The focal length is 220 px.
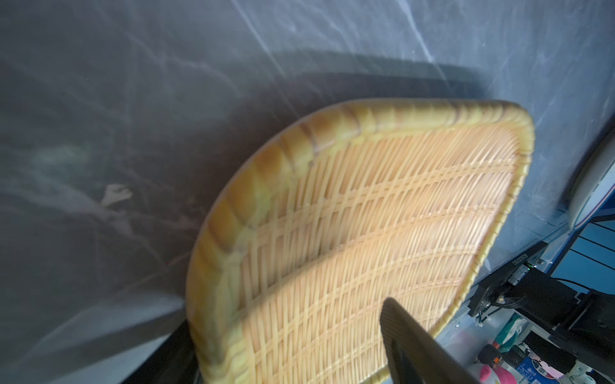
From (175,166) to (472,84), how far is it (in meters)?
0.151

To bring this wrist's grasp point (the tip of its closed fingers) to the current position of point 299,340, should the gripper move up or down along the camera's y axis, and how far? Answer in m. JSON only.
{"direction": "down", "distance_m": 0.023}

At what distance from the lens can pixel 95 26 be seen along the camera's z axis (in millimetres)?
49

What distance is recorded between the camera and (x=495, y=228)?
0.170m

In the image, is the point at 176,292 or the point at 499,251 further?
the point at 499,251

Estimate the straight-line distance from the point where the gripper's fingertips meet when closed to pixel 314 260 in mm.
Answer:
21

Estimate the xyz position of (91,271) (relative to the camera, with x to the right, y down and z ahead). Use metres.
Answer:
(-0.067, 0.025, 0.068)

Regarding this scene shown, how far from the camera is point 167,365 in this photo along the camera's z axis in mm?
60

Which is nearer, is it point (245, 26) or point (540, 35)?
point (245, 26)

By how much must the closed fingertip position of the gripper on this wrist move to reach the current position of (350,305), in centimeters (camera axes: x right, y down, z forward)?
(3.0, 1.5, 3.4)

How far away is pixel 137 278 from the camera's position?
0.076m

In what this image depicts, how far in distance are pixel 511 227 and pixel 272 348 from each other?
1.050ft

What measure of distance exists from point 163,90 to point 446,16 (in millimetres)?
115

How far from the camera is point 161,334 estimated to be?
0.090 metres

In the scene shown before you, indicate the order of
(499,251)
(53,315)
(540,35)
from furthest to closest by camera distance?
(499,251) → (540,35) → (53,315)

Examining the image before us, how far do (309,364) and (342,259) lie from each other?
6.3 centimetres

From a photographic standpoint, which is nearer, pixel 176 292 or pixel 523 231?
pixel 176 292

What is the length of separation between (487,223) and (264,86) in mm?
192

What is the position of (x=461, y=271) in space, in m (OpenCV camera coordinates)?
(0.138, 0.067, 0.184)

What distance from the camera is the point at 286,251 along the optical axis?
3.42 inches

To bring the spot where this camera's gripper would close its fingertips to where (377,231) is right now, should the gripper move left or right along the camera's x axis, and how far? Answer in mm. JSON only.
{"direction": "right", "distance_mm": 41}

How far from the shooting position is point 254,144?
7.6 centimetres

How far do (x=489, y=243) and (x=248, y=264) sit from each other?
0.655 feet

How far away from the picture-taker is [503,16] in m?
0.108

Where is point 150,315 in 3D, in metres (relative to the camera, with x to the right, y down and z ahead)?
(-0.059, 0.047, 0.085)

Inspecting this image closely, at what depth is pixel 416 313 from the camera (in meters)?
0.183

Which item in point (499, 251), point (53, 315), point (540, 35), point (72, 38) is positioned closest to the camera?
point (72, 38)
